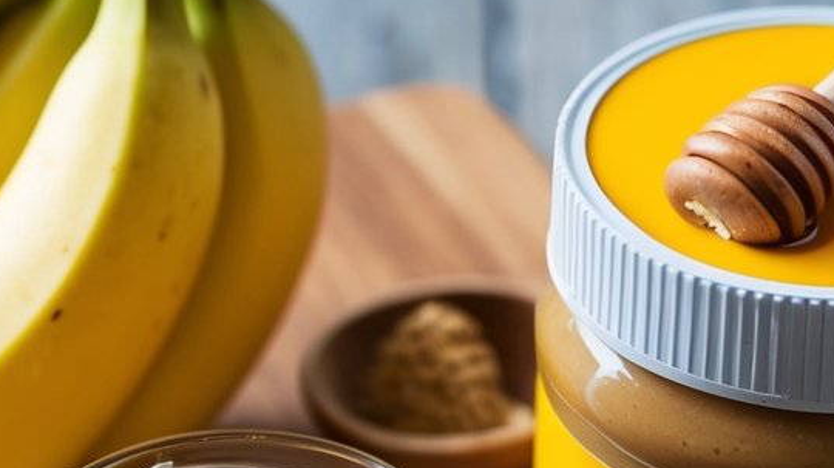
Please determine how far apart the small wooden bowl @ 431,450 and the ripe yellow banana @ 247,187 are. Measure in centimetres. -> Around 6.0cm.
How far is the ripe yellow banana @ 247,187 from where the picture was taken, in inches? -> Around 28.2in.
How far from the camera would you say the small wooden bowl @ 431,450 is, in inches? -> Around 28.5in.
